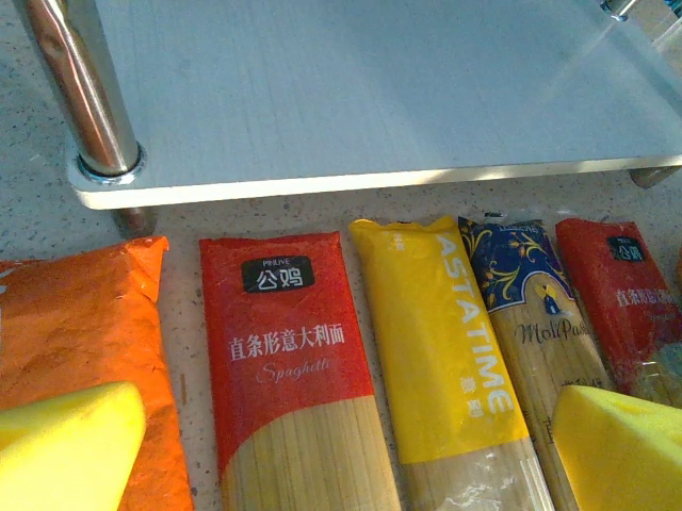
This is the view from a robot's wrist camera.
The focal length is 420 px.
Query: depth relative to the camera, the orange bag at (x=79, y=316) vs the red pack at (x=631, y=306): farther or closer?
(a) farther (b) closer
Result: b
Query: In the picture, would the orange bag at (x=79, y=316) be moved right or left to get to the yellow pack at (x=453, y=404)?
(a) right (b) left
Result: a
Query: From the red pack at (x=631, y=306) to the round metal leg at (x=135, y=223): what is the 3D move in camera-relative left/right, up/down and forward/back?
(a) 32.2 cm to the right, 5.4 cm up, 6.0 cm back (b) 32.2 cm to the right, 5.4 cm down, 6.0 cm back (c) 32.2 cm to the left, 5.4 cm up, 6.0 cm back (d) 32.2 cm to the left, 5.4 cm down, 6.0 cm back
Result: c
